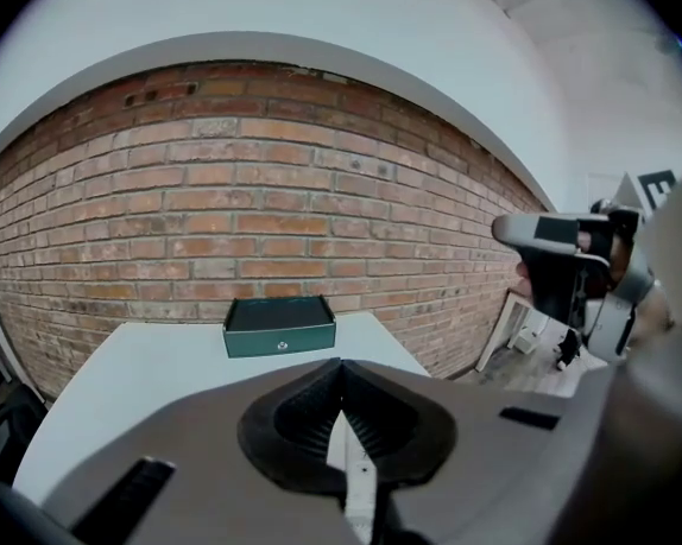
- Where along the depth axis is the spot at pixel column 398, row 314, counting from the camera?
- 666 millimeters.
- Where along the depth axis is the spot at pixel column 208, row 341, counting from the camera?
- 374 millimeters.
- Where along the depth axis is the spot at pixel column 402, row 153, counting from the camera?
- 474 millimeters.
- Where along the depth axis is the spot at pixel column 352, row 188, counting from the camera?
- 460 millimeters.
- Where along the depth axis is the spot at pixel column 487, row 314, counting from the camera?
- 997 millimeters.
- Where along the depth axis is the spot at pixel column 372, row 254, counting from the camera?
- 543 millimeters.
